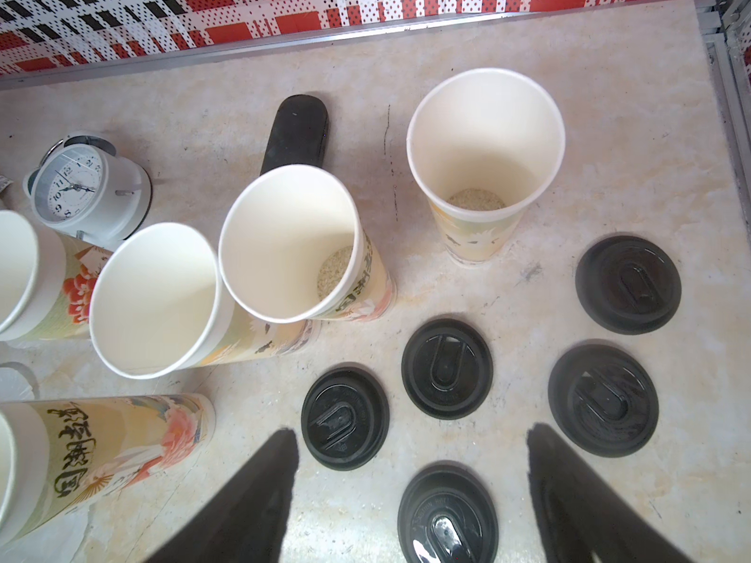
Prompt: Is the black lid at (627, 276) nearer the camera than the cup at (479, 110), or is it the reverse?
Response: the cup

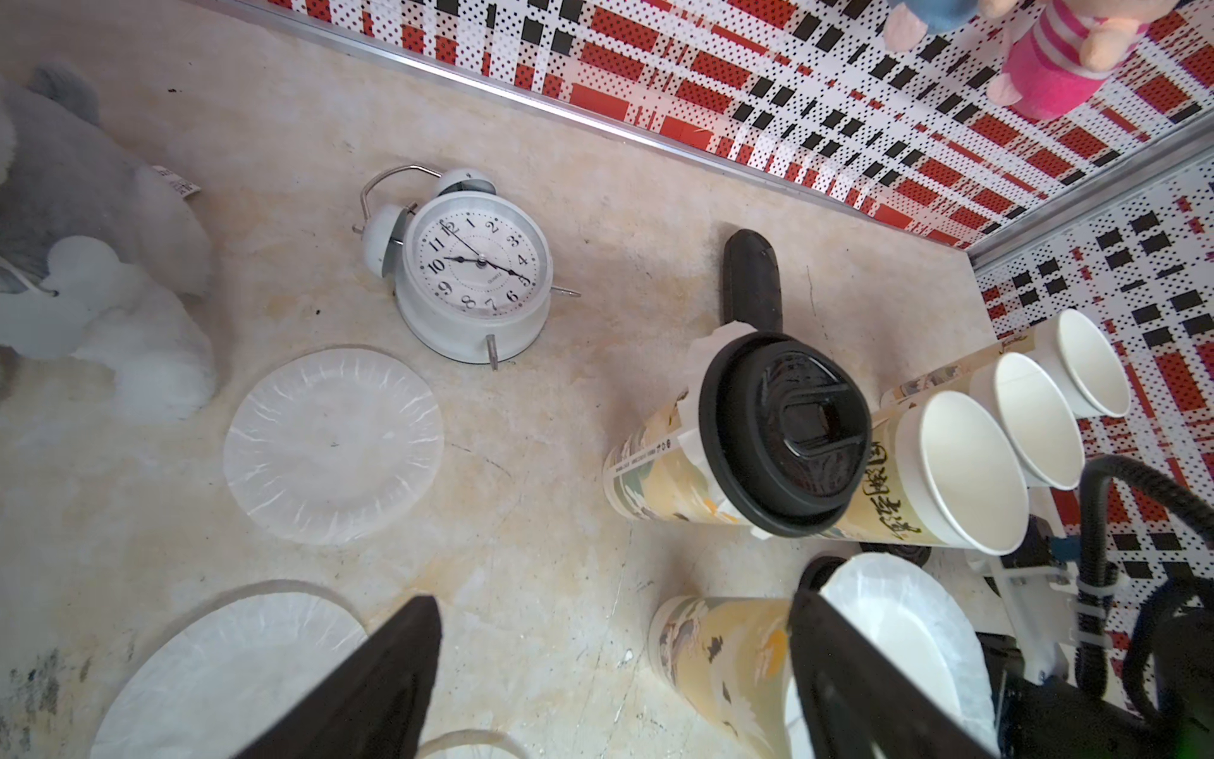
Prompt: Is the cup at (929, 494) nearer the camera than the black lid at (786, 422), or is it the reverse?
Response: the black lid

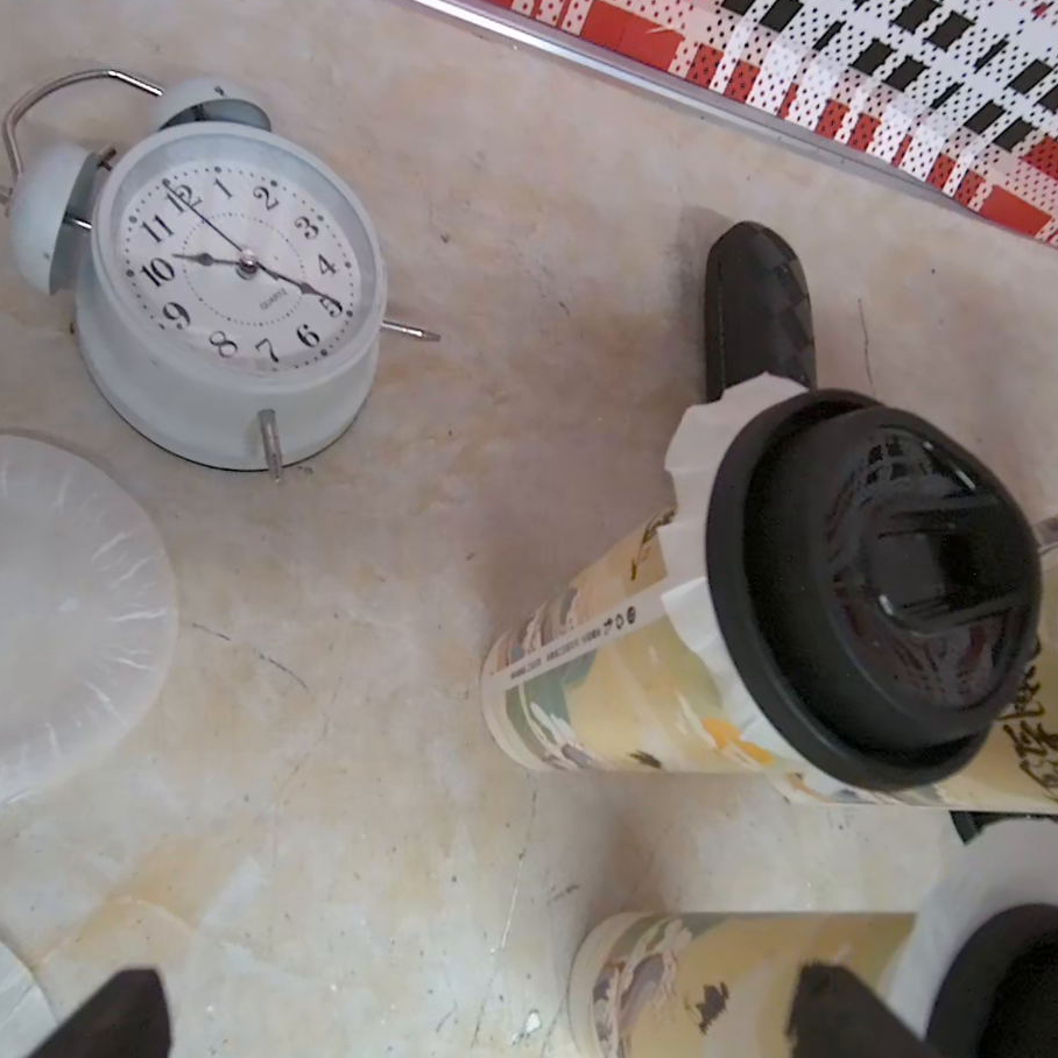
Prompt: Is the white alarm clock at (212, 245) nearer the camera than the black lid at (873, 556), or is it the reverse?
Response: the black lid

